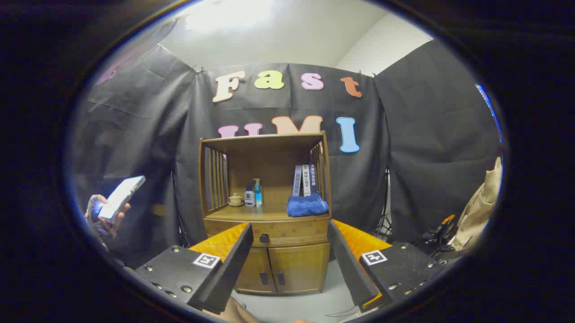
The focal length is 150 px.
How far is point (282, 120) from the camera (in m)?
0.97
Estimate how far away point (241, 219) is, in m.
0.56
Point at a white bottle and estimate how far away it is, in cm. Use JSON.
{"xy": [248, 195], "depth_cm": 82.3}
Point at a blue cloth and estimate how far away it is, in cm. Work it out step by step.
Location: (304, 205)
Edge pixels: (287, 208), (326, 202)
Apparent size = √((326 − 287)² + (208 − 202)²) = 39 px
True size ≈ 16.6 cm
Depth = focal length × true size / apparent size = 150 × 16.6 / 39 = 63.8 cm
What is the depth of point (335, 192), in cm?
97.7
